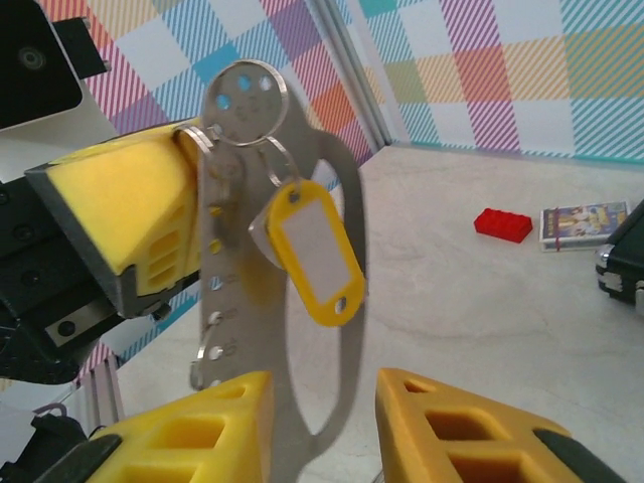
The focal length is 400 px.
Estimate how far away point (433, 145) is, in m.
0.820
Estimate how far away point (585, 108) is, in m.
0.534
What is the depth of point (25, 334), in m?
0.146
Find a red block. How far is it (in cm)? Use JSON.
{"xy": [503, 223], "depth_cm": 50.6}
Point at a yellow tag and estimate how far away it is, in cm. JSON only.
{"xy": [307, 252], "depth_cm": 12.1}
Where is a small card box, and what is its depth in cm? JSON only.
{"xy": [584, 223], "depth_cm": 44.6}
